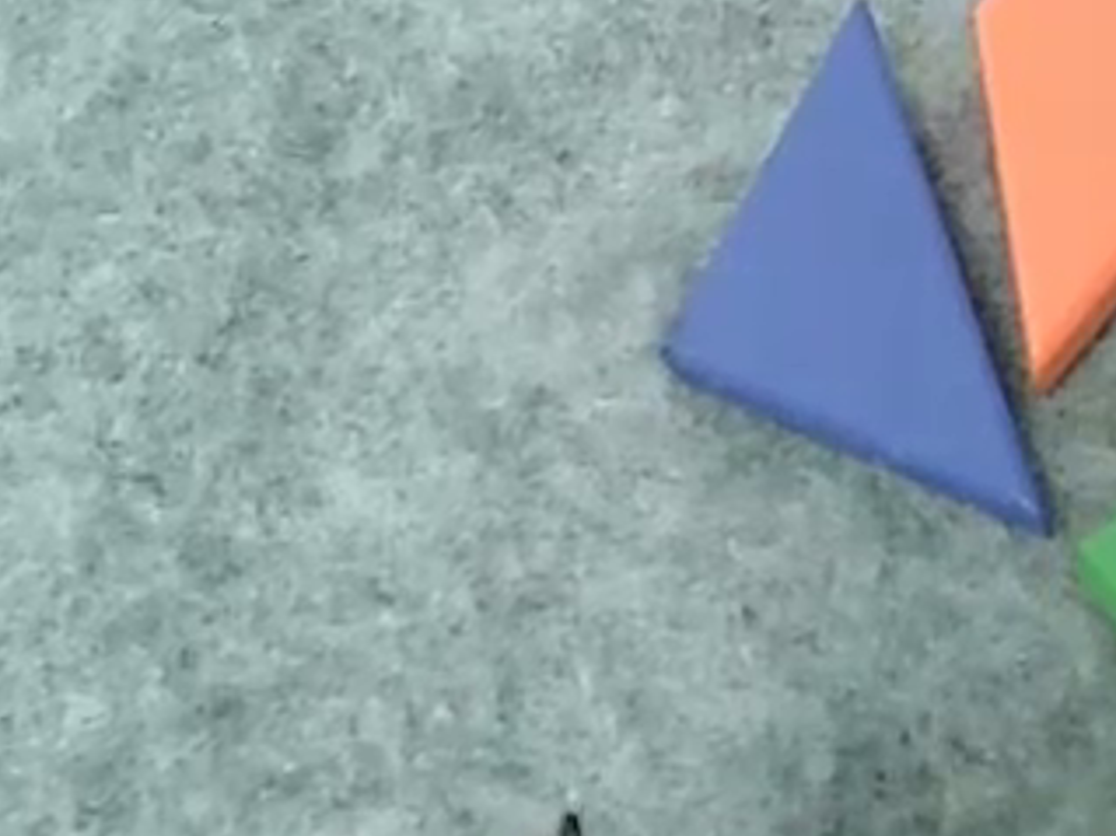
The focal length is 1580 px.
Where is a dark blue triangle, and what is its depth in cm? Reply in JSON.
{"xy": [844, 292], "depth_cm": 17.2}
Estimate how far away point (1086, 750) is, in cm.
16.0
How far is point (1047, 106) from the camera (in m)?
0.17
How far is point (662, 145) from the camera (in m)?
0.20
